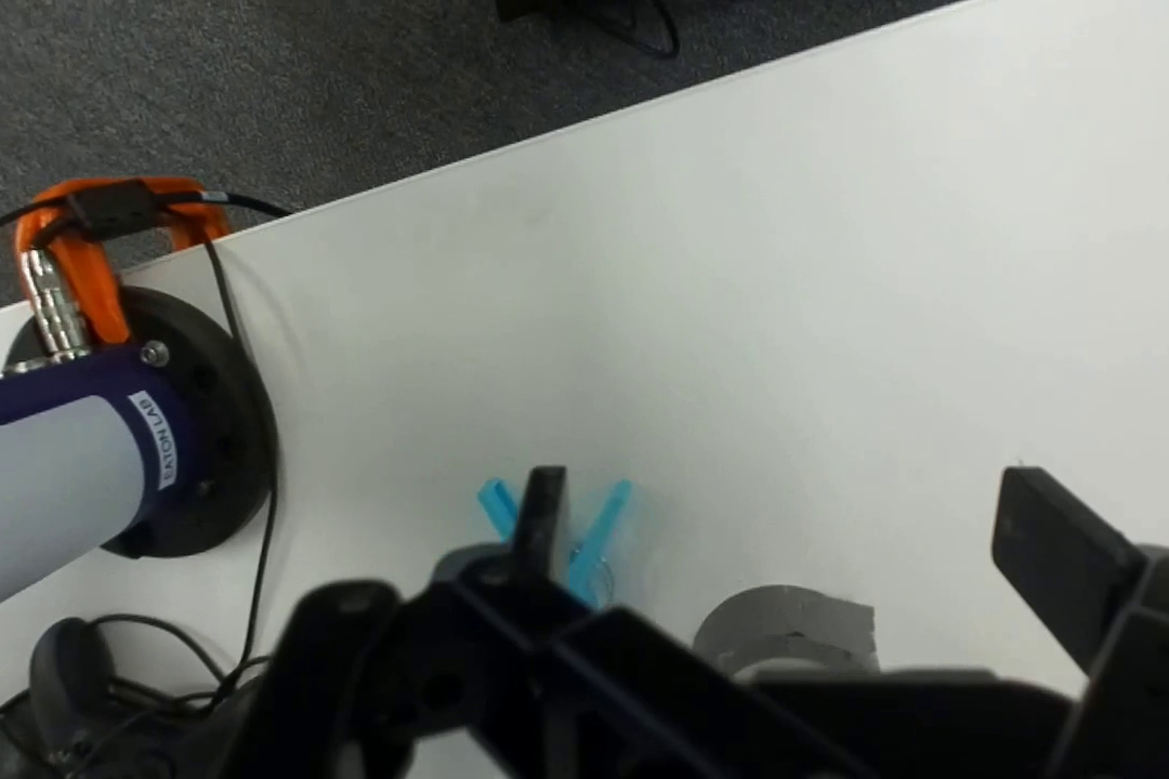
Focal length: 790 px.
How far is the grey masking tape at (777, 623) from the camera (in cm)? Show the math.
Actual size ≈ 9.2 cm
Opposite edges: (697, 631), (873, 628)
Apparent size = √((873 − 697)² + (631 − 628)²) = 176 px
Depth = focal length × actual size ÷ apparent size = 790 × 9.2 ÷ 176 = 41.3 cm
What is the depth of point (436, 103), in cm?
117.6
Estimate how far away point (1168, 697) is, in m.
0.084
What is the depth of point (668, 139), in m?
0.380
